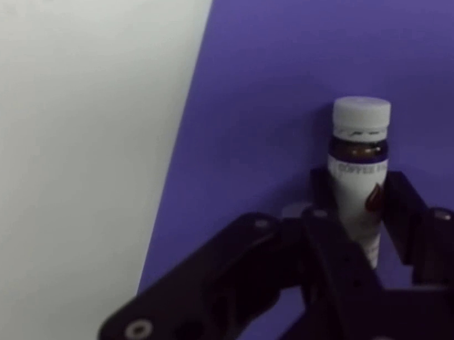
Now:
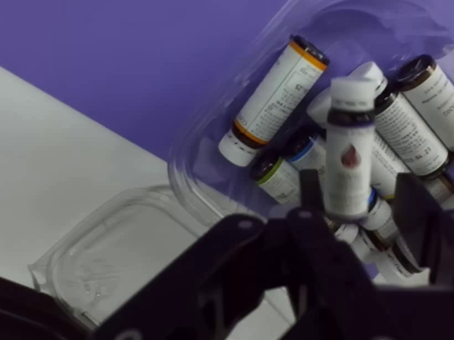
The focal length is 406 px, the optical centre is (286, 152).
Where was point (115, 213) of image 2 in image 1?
out of view
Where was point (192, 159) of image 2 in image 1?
out of view
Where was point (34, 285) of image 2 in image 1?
out of view
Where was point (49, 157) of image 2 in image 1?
out of view
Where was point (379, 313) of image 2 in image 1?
on the gripper
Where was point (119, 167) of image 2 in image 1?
out of view
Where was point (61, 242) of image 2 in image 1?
out of view
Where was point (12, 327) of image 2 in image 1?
out of view
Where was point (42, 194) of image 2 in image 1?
out of view
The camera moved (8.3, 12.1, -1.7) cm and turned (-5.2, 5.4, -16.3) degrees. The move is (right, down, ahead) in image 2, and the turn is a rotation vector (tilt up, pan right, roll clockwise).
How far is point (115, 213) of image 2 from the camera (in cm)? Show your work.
Match in image 1: out of view, so can't triangulate
Depth by eye: about 27.6 cm
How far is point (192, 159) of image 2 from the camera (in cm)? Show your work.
Match in image 1: out of view, so can't triangulate
Depth by eye: about 26.2 cm
